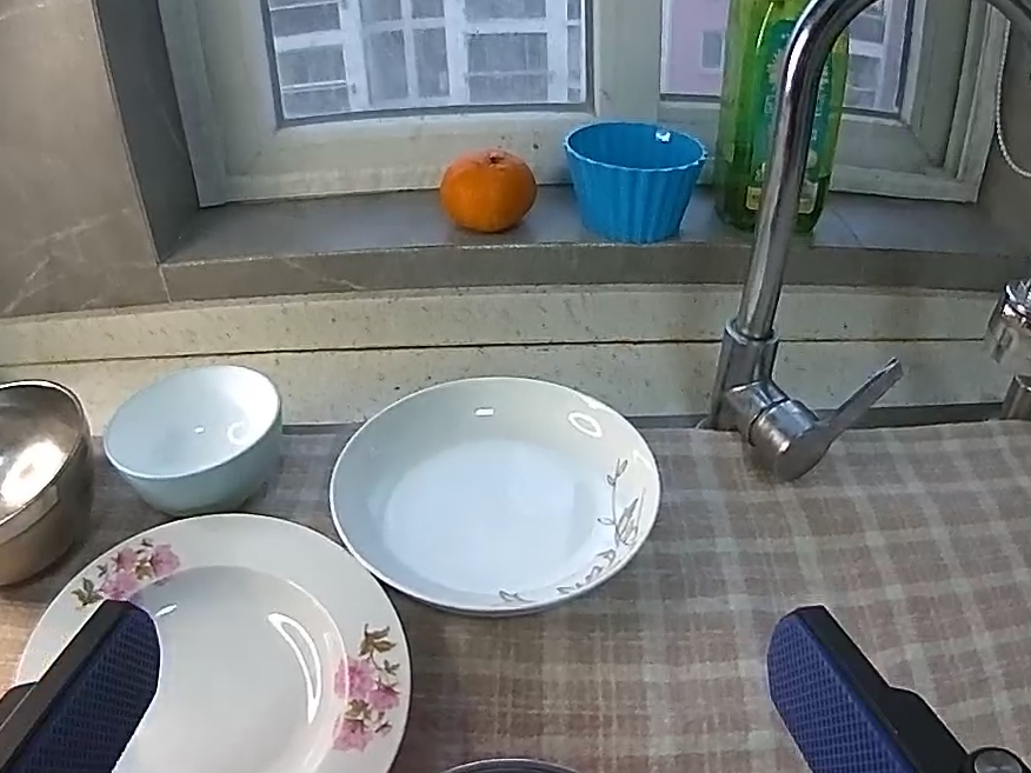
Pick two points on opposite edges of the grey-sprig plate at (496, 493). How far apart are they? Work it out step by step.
Actual size ≈ 18.3 cm
Edges: (327, 497), (660, 497)
Apparent size = 660 - 327 = 333 px
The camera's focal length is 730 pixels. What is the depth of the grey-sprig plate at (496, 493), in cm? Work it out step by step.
Distance from the camera = focal length · actual size / apparent size = 730 · 18.3 / 333 = 40.1 cm
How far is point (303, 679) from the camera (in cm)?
32.7
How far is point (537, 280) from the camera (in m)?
0.57
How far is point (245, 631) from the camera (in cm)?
35.1
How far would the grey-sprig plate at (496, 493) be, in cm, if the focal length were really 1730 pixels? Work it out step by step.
Distance from the camera = focal length · actual size / apparent size = 1730 · 18.3 / 333 = 95.1 cm
